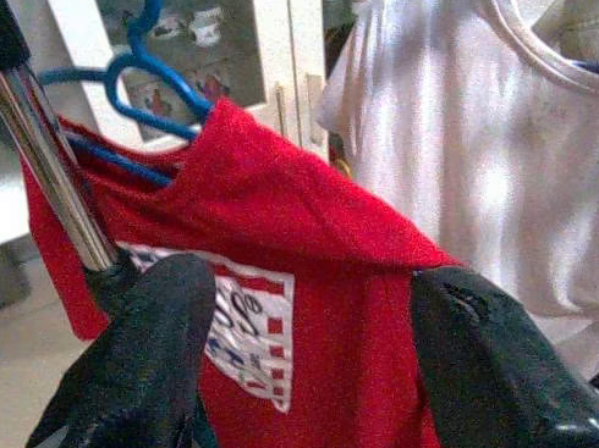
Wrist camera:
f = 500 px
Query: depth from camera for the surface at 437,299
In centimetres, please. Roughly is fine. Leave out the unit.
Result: 9
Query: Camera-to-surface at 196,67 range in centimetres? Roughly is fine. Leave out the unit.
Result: 93
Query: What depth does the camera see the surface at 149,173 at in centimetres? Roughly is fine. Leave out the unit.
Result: 26
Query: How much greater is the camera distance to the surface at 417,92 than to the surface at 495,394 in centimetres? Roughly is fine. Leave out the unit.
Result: 38
